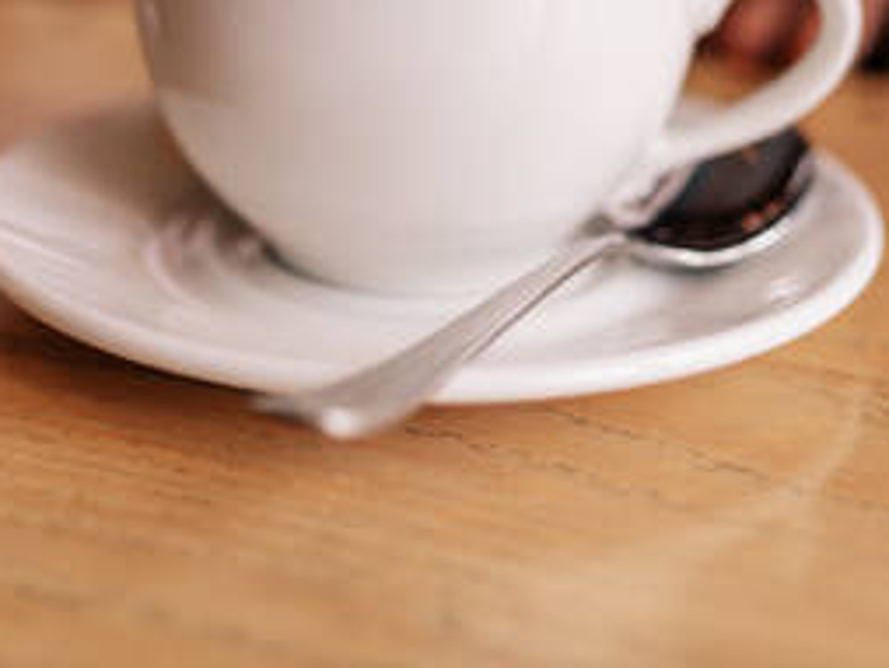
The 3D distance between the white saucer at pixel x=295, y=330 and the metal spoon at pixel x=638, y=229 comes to 6.6 cm.
